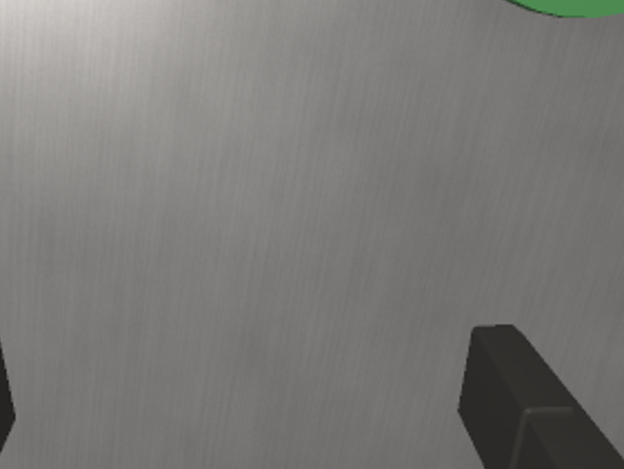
Pixel column 340, row 252 lies at roughly 17.7 cm from the camera.
Pixel column 223, row 152 lies at roughly 16.1 cm from the camera.
Pixel column 214, row 218 lies at roughly 16.6 cm from the camera.
Pixel column 76, row 238 lies at roughly 16.0 cm from the camera.
Pixel column 58, row 67 lies at roughly 14.6 cm from the camera.
Pixel column 54, row 345 lies at roughly 16.8 cm from the camera.
Looking through the camera, pixel column 527, row 32 is about 16.8 cm away.
